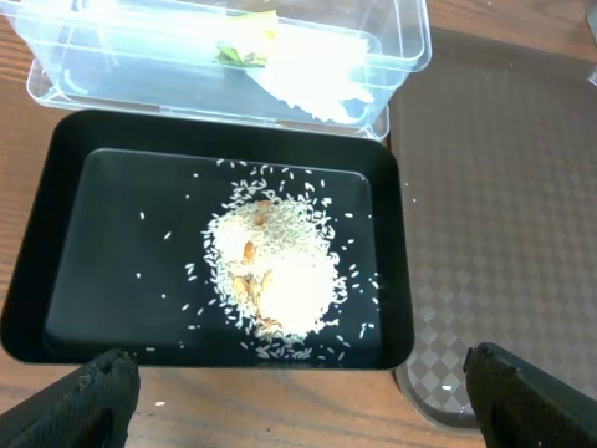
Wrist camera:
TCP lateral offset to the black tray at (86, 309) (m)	left by 0.153
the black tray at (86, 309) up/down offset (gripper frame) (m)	down by 0.111
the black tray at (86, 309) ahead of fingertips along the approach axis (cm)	16.3
